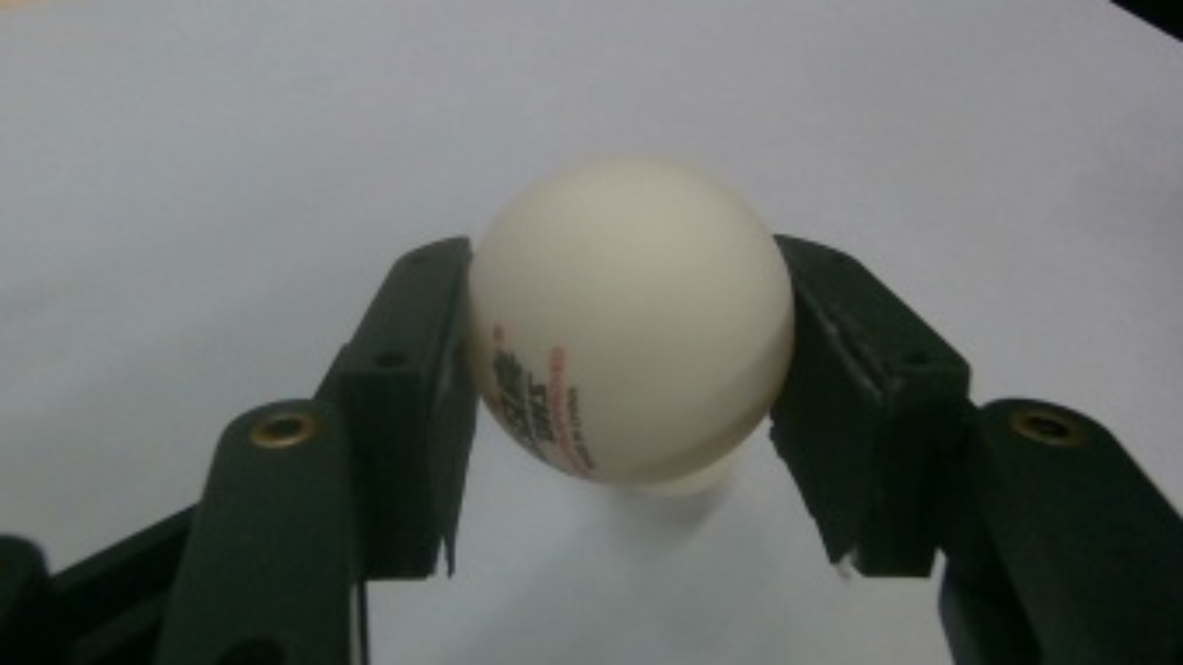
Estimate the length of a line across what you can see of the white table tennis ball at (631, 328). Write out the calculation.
True size ≈ 3.1 cm
Endpoints: (631, 159), (631, 484)
Size in pixels = 484 - 159 = 325 px
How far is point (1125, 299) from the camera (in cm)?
28.9
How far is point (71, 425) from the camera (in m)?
0.184
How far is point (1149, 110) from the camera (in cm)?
38.3
